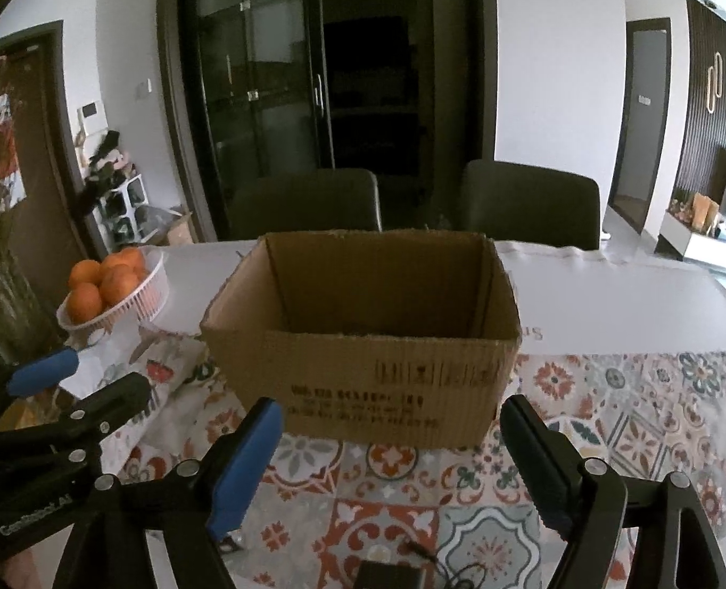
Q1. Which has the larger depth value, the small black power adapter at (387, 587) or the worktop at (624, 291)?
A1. Ranking the small black power adapter at (387, 587) and the worktop at (624, 291) by depth, the farther comes out as the worktop.

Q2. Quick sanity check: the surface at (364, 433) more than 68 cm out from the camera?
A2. no

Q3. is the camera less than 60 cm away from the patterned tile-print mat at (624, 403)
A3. yes

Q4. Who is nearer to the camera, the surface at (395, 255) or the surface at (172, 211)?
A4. In the depth comparison of the surface at (395, 255) and the surface at (172, 211), the closer one is the surface at (395, 255).

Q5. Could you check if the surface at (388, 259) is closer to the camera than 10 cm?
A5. no

